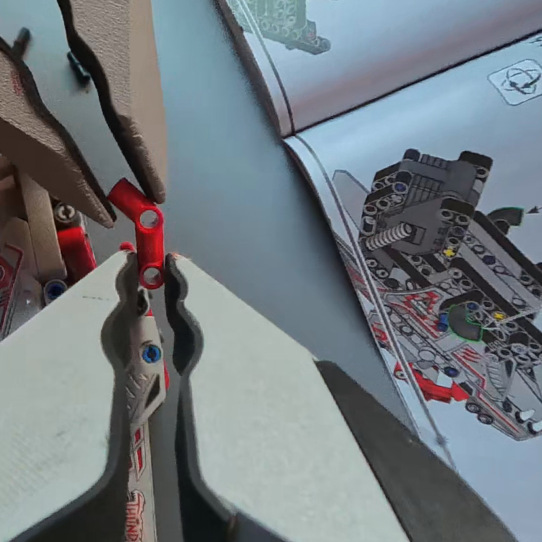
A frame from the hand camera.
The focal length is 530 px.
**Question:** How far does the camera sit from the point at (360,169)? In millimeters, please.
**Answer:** 207 millimeters

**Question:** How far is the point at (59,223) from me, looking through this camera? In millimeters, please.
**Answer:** 156 millimeters

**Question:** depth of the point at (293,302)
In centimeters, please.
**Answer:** 21 centimeters

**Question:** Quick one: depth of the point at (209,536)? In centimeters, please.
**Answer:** 7 centimeters

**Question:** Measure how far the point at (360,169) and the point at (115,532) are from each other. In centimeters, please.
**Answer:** 16 centimeters

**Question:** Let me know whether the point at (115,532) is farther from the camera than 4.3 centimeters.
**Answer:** yes

